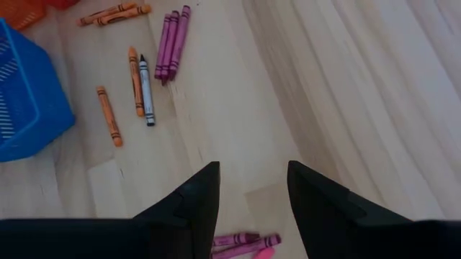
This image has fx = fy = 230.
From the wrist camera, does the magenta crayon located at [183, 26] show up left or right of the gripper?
For the magenta crayon located at [183, 26], it's left.

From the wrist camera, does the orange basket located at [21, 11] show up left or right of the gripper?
For the orange basket located at [21, 11], it's left.

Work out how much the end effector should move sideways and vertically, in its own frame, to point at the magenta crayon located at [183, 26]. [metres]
It's 0.069 metres to the left and 0.074 metres up.

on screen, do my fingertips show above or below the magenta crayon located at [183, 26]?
In the frame, the fingertips are below the magenta crayon located at [183, 26].

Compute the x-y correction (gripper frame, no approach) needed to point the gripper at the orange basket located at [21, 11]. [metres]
Aligning the claw with the orange basket located at [21, 11] in the gripper's frame takes 0.302 metres to the left and 0.096 metres up.

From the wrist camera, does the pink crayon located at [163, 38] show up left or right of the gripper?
For the pink crayon located at [163, 38], it's left.

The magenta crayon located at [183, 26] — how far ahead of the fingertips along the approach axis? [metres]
Close to 0.201 metres.

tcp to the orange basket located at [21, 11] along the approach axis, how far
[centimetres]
Roughly 26.1 centimetres ahead of the tips.

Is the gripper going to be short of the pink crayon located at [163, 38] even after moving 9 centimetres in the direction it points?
Yes

